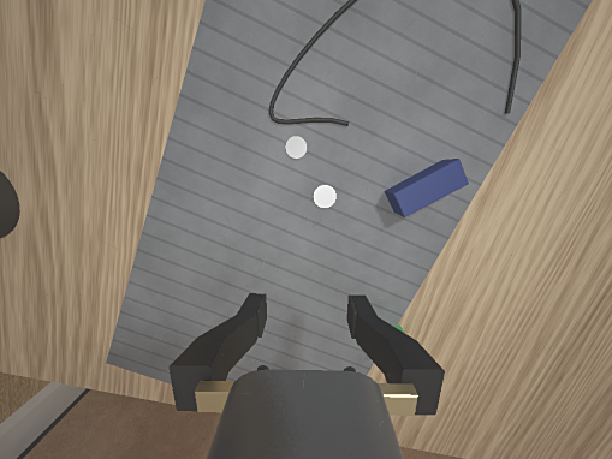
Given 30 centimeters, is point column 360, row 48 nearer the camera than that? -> Yes.
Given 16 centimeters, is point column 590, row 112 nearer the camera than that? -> No.
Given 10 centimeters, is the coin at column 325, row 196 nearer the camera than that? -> No.
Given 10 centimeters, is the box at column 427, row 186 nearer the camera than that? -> No.
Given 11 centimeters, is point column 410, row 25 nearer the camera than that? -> No.
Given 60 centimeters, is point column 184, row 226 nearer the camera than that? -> Yes.
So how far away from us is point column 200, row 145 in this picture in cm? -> Roughly 23.0 centimeters.
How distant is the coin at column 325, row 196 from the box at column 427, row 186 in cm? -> Roughly 9.4 centimeters.
